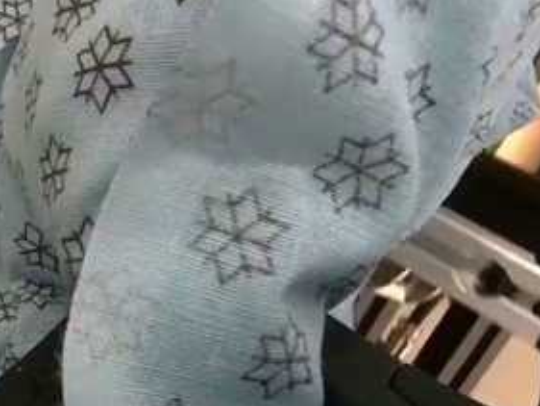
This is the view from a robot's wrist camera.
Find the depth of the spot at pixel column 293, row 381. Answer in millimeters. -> 72 mm
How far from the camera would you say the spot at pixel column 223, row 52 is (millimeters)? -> 72 mm
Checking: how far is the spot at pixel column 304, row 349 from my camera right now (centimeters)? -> 7.2 cm
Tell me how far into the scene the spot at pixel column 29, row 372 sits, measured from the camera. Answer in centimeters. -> 7.0 cm
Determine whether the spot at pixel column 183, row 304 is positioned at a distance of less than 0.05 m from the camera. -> no
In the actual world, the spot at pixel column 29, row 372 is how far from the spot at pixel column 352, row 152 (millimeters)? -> 45 mm
